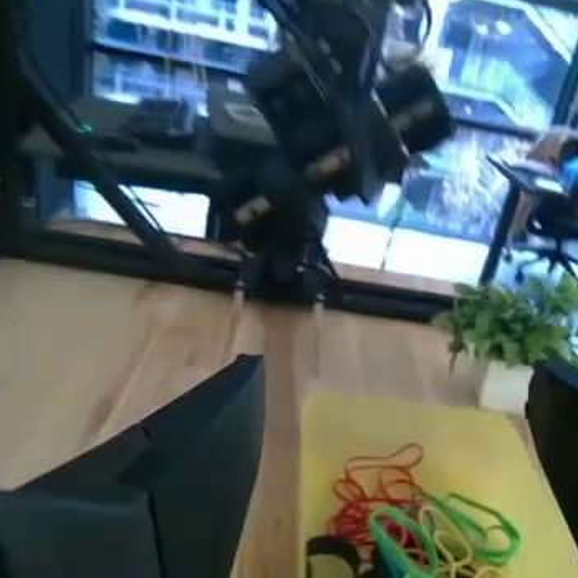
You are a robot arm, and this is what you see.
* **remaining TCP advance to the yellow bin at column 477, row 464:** 0.299 m
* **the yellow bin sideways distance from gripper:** right 0.103 m
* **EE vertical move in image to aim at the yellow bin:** down
